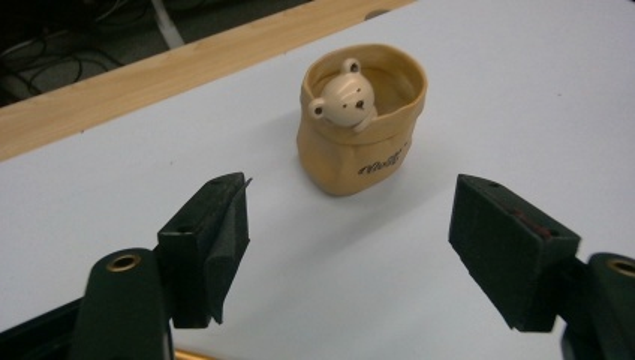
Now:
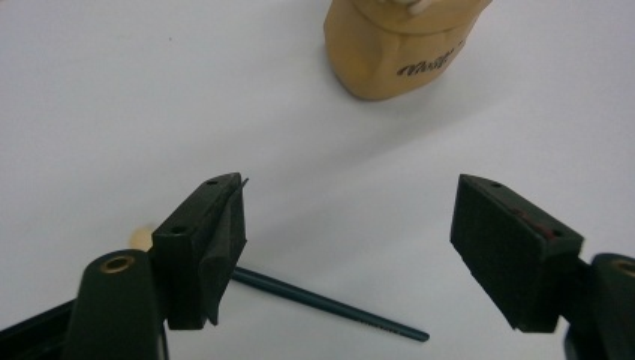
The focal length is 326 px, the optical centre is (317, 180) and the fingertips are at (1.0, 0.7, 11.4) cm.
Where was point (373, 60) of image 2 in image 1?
[336, 166]
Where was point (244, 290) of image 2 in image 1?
out of view
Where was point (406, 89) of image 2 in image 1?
[370, 183]
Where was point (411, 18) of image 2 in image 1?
[357, 135]
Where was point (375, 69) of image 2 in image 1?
[338, 172]
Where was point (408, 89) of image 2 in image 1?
[371, 183]
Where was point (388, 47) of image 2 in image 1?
[345, 155]
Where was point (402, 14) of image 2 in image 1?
[349, 132]
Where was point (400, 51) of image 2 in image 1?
[355, 157]
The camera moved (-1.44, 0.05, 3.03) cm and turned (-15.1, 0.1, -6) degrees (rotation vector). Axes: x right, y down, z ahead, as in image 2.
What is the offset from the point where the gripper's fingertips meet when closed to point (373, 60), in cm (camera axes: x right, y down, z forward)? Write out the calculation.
Same point in image 1: (336, 166)
Lens distortion: small
With the camera's turn undone = (336, 166) rotated by (15.1, -0.1, 6) degrees = (342, 79)
Disparity in x = 342 - 373 = -31 px
Pixels from centre = 342 - 317 = 25 px
Depth = (focal length * move right - pixels from centre * move ahead) / disparity = (326 * (-1.44) - 25 * 3.03) / (-31) = (-469.44 - 75.75) / (-31) = -545.19 / (-31) = 17.6 cm
Right of the camera = (x - centre x) * depth / focal length = (373 - 317) * 17.6 / 326 = 3.0 cm
Down from the camera = (y - centre y) * depth / focal length = (60 - 180) * 17.6 / 326 = -6.5 cm
From the fingertips = (right, down, depth) - fingertips = (3.0, -6.5, 17.6) - (1.0, 0.7, 11.4) = (2.0, -7.2, 6.2) cm
Between the fingers? no
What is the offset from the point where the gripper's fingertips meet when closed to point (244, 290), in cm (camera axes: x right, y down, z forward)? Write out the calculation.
Same point in image 1: out of view, so can't triangulate
Estimated depth ≈ 17.5 cm
Right of the camera = (x - centre x) * depth / focal length = (244 - 317) * 17.5 / 326 = -3.9 cm
Down from the camera = (y - centre y) * depth / focal length = (290 - 180) * 17.5 / 326 = 5.9 cm
From the fingertips = (right, down, depth) - fingertips = (-3.9, 5.9, 17.5) - (1.0, 0.7, 11.4) = (-4.9, 5.2, 6.1) cm
Between the fingers? no
